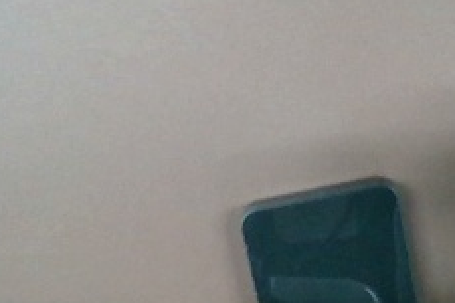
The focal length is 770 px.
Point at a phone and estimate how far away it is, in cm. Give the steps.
Position in the image: (333, 278)
Endpoints: (257, 292), (412, 262)
Span in pixels = sqrt((412 - 257)^2 + (292 - 262)^2) = 158 px
Real span ≈ 7.3 cm
Distance = focal length * real span / span in pixels = 770 * 7.3 / 158 = 35.6 cm
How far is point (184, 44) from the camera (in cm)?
34.8
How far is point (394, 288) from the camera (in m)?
0.354
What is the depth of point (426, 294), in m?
0.362
